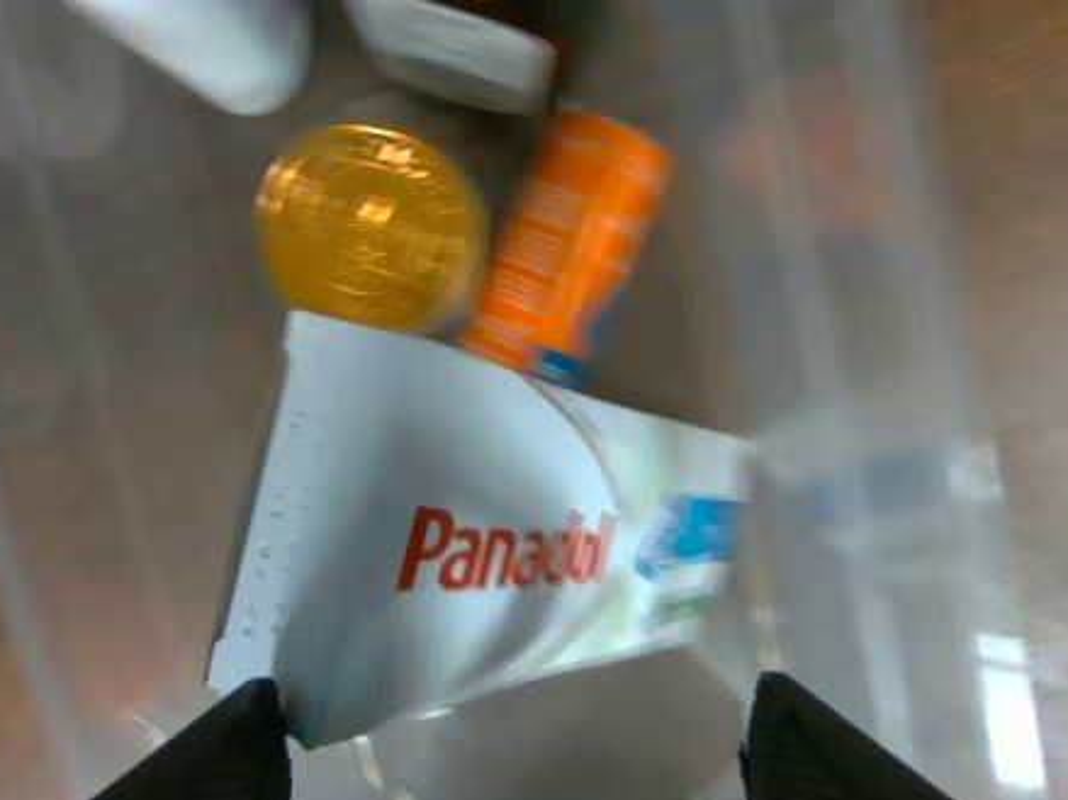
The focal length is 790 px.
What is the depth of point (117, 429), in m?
0.207
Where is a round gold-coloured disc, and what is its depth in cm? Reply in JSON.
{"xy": [368, 215], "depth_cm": 14.5}
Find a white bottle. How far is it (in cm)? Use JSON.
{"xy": [227, 44], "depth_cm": 15.4}
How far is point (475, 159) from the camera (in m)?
0.198
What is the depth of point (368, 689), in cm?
10.1
